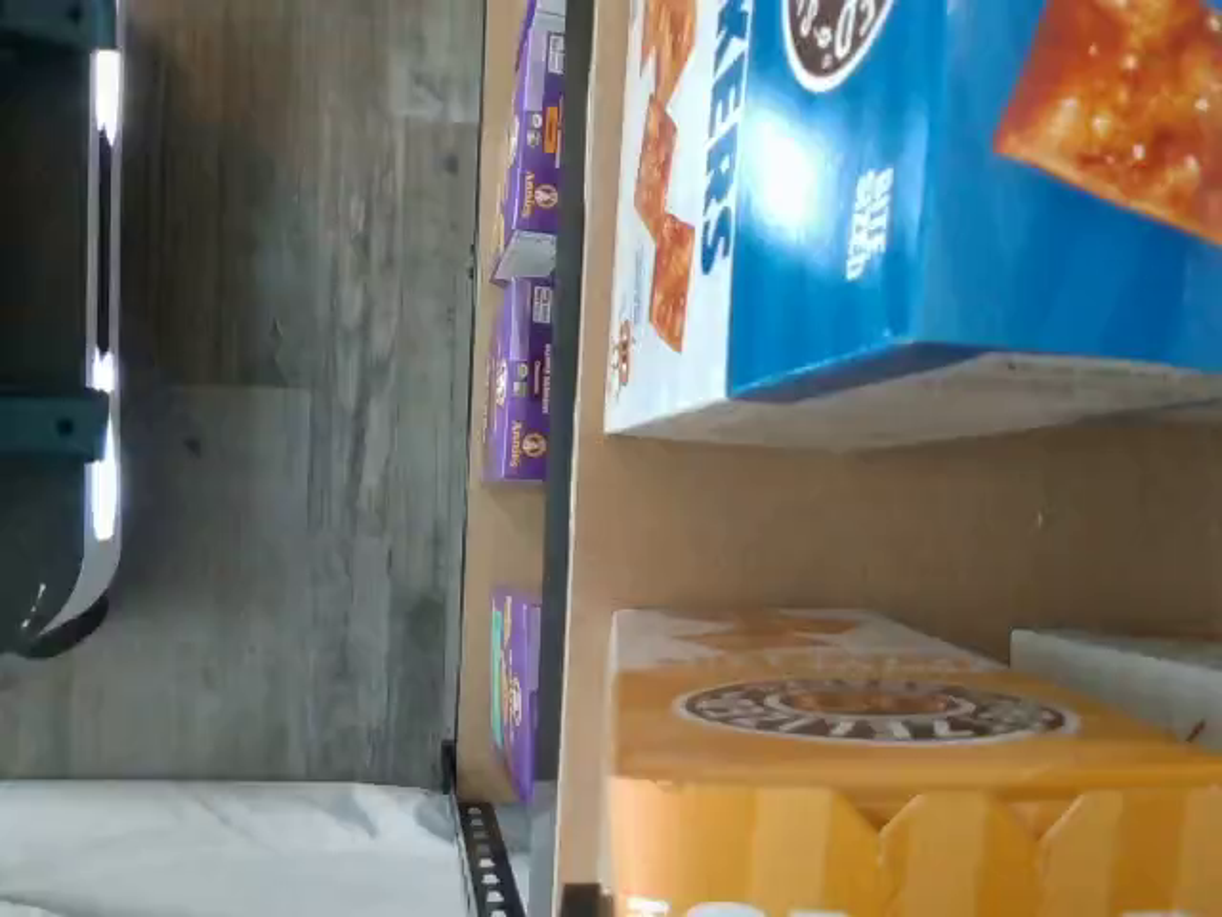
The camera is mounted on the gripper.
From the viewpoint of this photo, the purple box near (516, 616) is 81.3 centimeters away.
